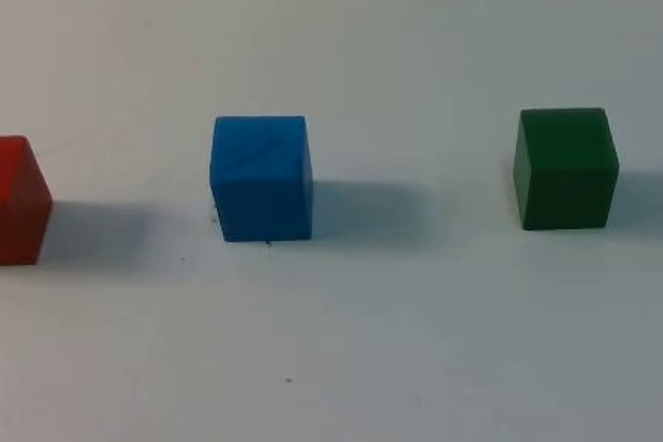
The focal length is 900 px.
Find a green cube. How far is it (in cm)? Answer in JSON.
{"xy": [565, 168], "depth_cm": 48.4}
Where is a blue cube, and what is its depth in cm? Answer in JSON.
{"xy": [263, 177], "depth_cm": 47.3}
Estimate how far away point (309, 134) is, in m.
0.568
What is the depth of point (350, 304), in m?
0.482
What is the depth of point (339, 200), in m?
0.532
